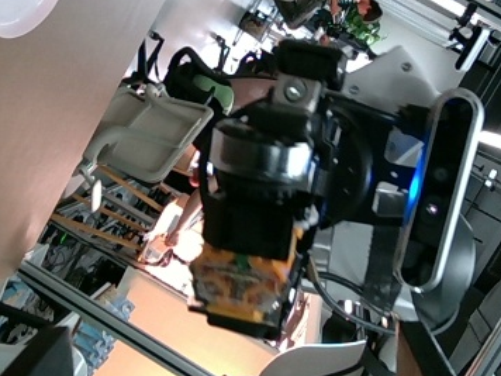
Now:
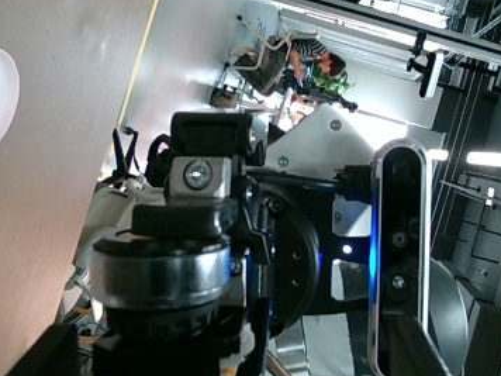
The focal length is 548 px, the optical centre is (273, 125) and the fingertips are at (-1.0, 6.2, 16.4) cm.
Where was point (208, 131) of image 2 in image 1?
[307, 58]
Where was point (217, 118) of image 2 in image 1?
[315, 49]
